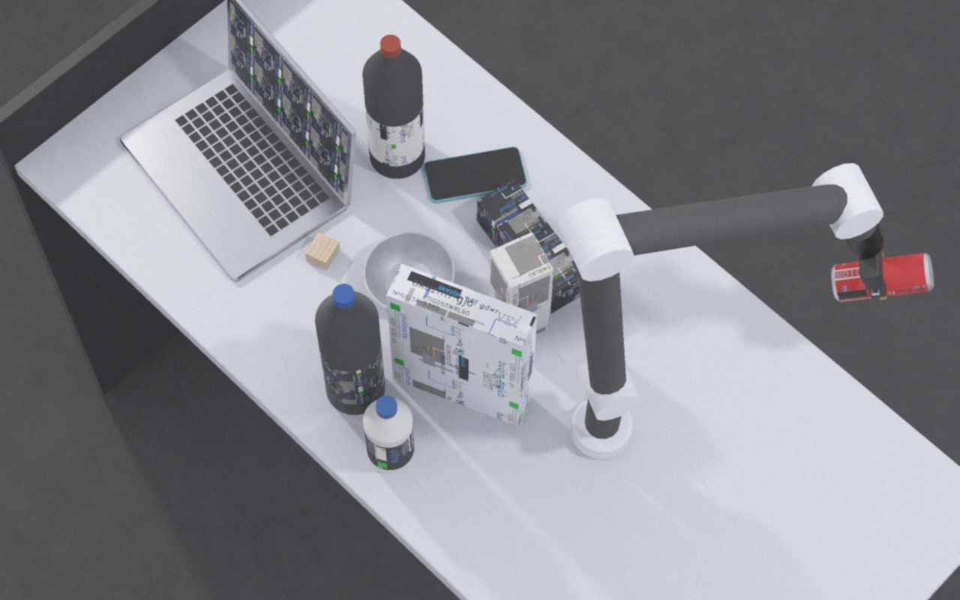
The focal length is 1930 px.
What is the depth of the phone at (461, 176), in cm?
302.4
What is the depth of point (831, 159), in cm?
405.8
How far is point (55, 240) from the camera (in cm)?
327.0
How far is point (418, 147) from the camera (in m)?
2.963
